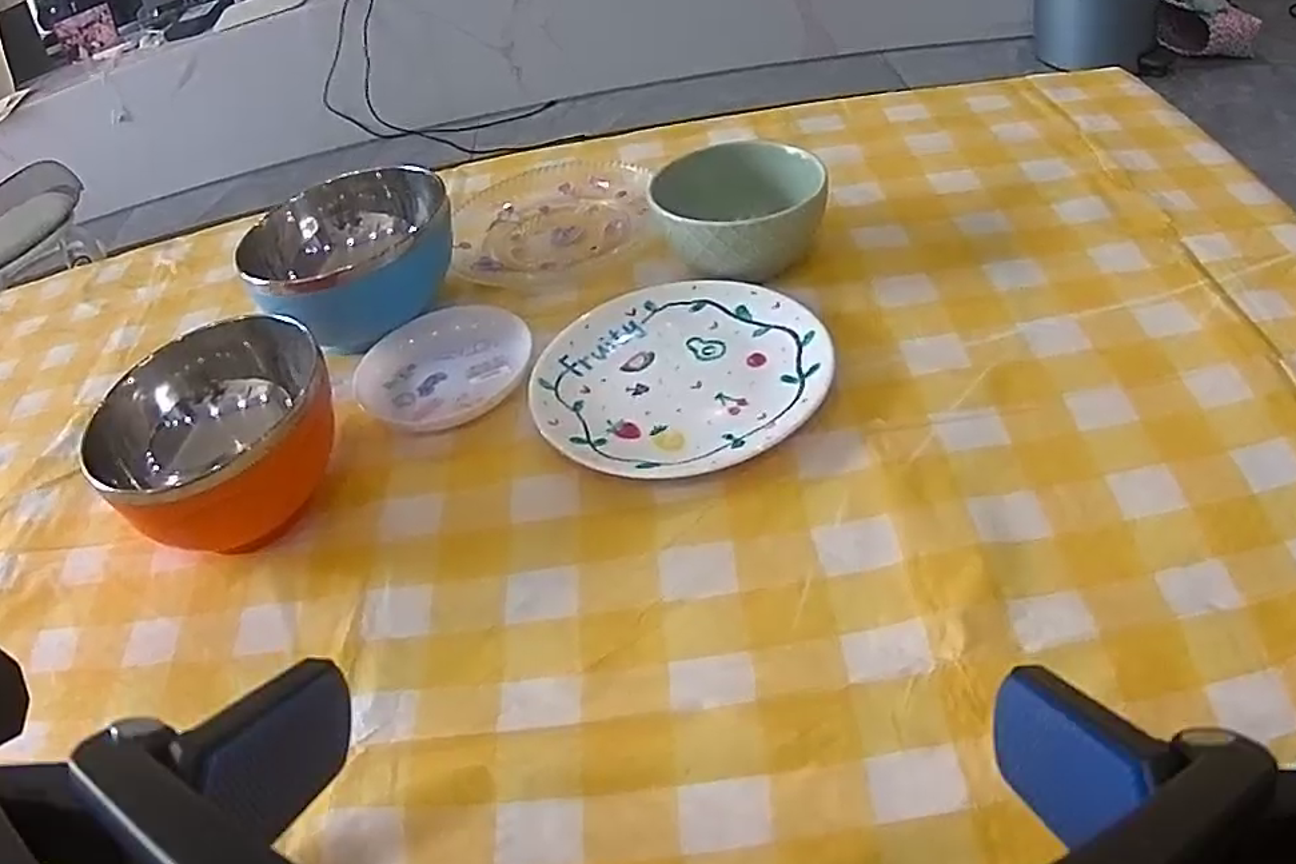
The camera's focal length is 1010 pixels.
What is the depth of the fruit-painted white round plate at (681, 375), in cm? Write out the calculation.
True size ≈ 15.0 cm
Edges: (528, 411), (835, 349)
Size in pixels = sqrt((835 - 528)^2 + (411 - 349)^2) = 313 px
Distance = focal length * true size / size in pixels = 1010 * 15.0 / 313 = 48.4 cm
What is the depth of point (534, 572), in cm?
41.8
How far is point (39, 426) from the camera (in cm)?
56.9
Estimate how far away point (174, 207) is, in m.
1.84
